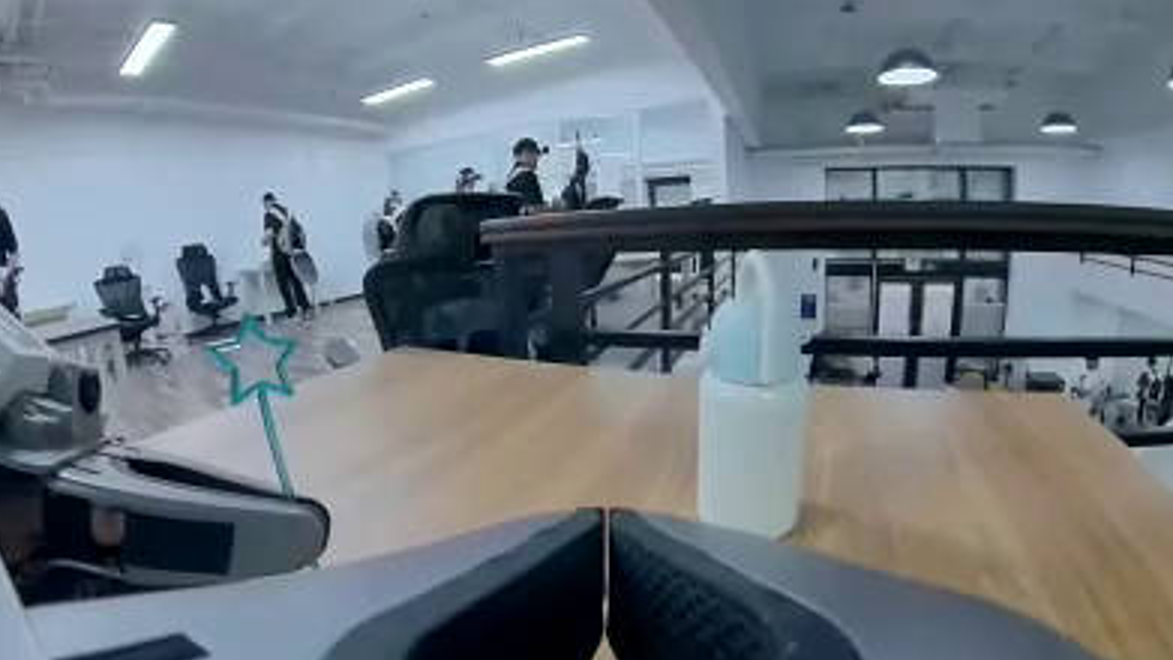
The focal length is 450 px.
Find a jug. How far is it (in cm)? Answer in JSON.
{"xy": [748, 415], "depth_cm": 29.3}
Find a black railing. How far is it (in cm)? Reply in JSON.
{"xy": [1018, 232], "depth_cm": 56.2}
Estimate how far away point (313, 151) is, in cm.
513.4
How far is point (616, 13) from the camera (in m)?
4.70
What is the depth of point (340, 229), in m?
5.44
